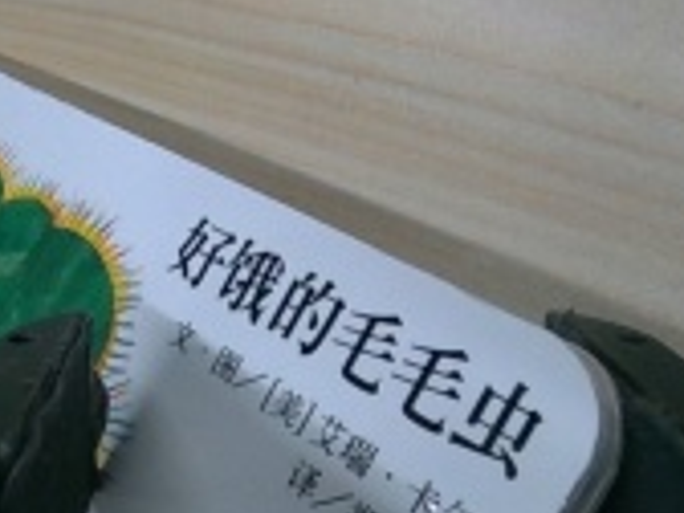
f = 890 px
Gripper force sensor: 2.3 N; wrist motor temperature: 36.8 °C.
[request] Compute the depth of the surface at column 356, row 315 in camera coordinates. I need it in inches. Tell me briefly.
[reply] 3.6in, roughly.
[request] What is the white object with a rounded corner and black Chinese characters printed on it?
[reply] It is a book.
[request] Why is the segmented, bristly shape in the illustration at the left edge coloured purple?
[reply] The segmented shape in the illustration is not purple; it is green with a yellow fringe.
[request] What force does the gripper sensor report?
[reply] 2.3 N.
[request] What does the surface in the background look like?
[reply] It is a light-coloured surface with a wood-grain pattern.
